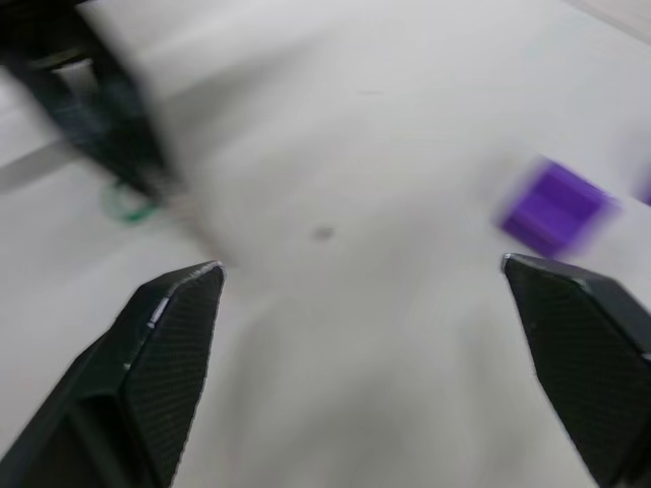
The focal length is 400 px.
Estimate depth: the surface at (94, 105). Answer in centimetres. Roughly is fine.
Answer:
Its depth is about 12 cm.
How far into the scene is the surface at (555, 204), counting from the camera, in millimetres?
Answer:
The surface at (555, 204) sits about 158 mm away.
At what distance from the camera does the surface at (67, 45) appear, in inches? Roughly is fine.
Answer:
Roughly 5 in.
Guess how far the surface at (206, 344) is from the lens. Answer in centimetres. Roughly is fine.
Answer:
9 cm from the camera.
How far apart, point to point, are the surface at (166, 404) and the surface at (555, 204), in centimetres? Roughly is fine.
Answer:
Roughly 16 cm in a straight line.
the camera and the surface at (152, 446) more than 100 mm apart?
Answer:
no
